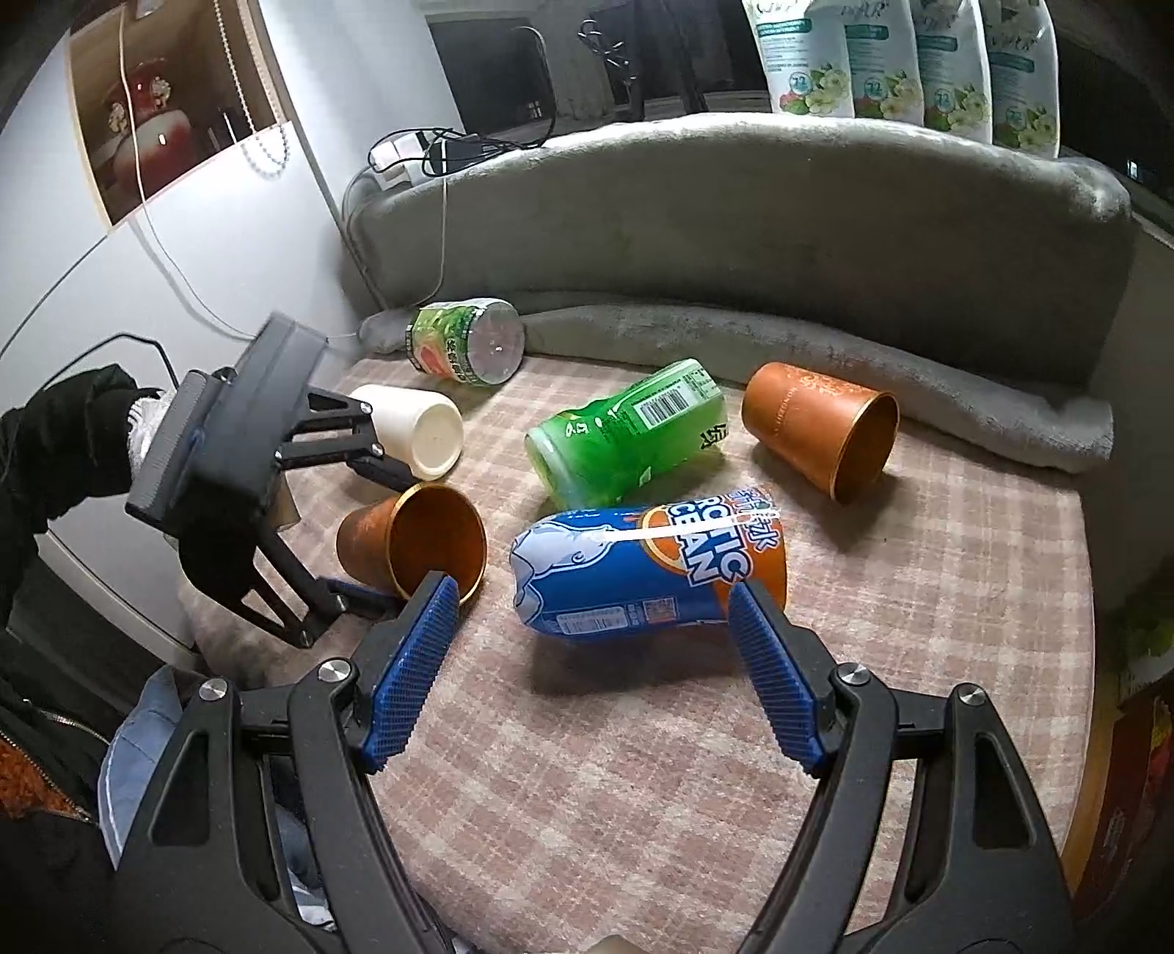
Would a gripper entering from the right border of the photo reach the checked cushion located at (917, 623) sooner than one entering from the left border?
Answer:
yes
For someone behind the camera facing the same way, is the checked cushion located at (917, 623) on their right-hand side?
Answer:
yes
